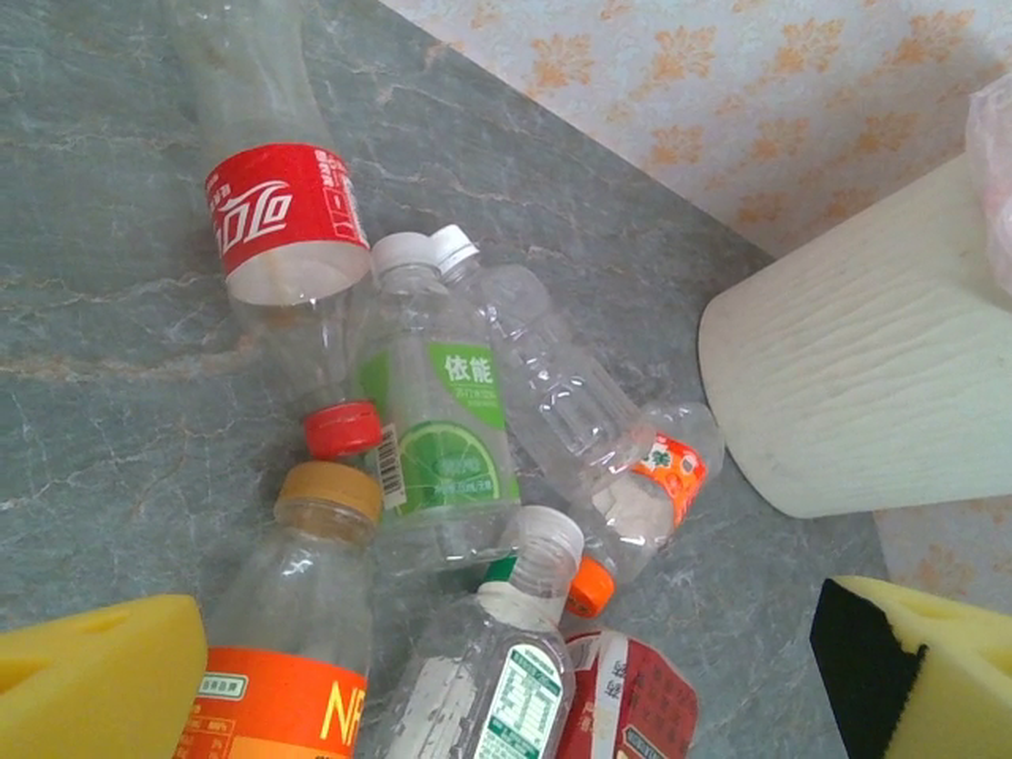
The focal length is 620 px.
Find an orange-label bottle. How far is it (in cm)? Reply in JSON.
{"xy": [264, 704], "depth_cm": 18.1}
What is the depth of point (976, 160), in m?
0.373
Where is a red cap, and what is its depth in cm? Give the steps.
Location: (345, 427)
Opposite edges: (307, 439), (379, 421)
Span in pixels = sqrt((379 - 307)^2 + (439 - 421)^2) = 74 px
Real span: about 2.9 cm
Distance from the camera = focal length * real span / span in pixels = 620 * 2.9 / 74 = 24.3 cm
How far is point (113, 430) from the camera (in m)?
0.232
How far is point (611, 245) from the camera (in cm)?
50.1
